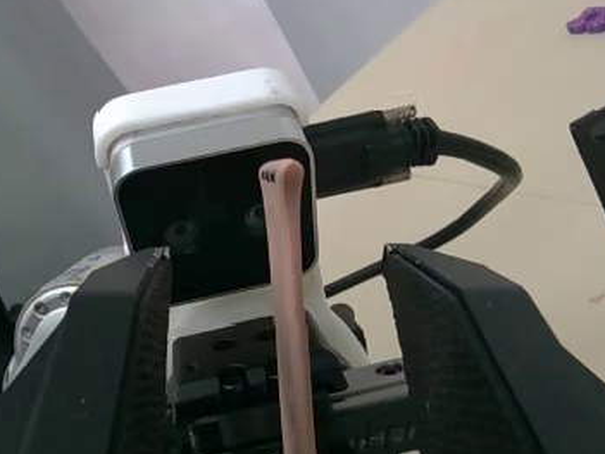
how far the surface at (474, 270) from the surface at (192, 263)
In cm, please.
approx. 8.1 cm
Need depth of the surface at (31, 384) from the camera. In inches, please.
approx. 2.5 in
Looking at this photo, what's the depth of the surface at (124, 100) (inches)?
approx. 5.9 in
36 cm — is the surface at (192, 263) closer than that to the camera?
yes
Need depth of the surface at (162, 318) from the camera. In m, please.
approx. 0.091 m
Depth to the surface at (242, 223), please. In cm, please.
approx. 14.9 cm
